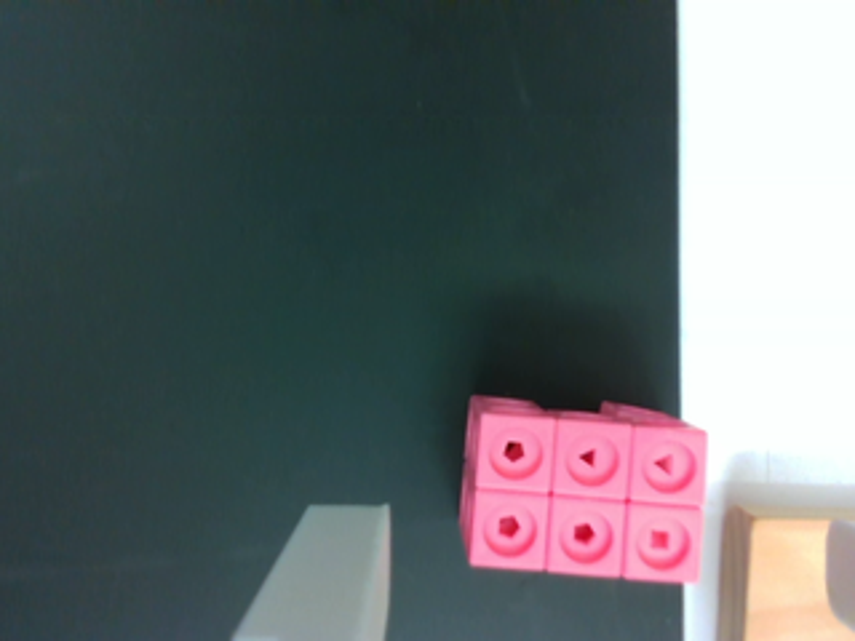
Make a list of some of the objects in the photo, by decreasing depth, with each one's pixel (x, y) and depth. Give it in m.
light wooden block: [773, 559]; 0.231 m
pink plastic cube block: [623, 412]; 0.231 m
pink plastic cube block: [511, 444]; 0.213 m
pink plastic cube block: [506, 530]; 0.213 m
pink plastic cube block: [663, 543]; 0.211 m
pink plastic cube block: [586, 538]; 0.209 m
pink plastic cube block: [669, 466]; 0.208 m
pink plastic cube block: [591, 458]; 0.207 m

